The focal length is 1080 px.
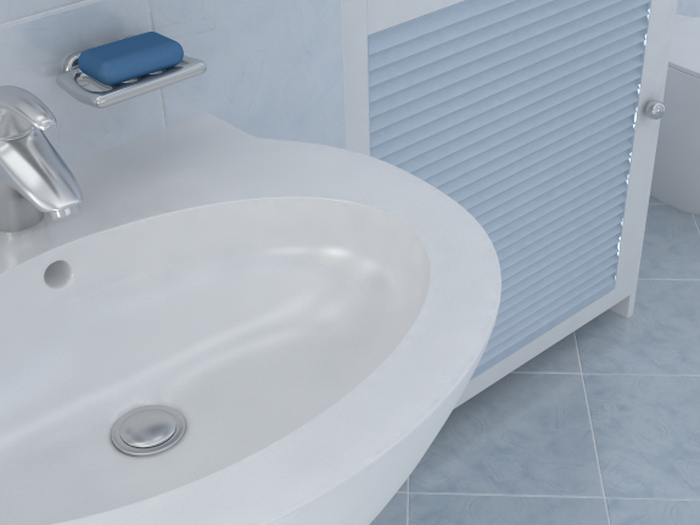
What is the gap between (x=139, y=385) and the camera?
1.00 metres

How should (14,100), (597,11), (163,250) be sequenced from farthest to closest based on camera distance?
(597,11) > (163,250) > (14,100)

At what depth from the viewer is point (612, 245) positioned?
6.87 feet

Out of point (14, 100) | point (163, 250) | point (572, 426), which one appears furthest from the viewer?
point (572, 426)

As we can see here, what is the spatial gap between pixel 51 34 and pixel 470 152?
2.67 ft

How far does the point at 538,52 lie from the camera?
1702mm

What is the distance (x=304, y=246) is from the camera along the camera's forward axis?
1050 mm

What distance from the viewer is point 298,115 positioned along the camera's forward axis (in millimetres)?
1269

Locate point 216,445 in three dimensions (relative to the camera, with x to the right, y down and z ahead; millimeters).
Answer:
(-116, 158, 932)

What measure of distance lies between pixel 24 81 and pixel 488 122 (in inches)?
33.2

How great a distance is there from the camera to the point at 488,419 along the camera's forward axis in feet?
6.57

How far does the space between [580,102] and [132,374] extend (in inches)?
42.7

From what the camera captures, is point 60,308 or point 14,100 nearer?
point 14,100

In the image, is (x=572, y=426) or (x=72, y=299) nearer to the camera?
(x=72, y=299)

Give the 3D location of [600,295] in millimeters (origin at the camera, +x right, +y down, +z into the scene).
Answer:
(497, 65, 2141)

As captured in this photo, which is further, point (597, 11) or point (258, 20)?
point (597, 11)

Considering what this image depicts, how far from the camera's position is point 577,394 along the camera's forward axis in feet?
6.75

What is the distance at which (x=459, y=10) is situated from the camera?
5.06 feet

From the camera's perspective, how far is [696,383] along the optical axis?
207cm

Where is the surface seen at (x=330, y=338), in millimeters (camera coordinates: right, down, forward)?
(-18, 71, 1018)

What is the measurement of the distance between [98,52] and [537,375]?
1.32 metres

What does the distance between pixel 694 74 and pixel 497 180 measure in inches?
33.5

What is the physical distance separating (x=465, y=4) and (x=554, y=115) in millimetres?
326
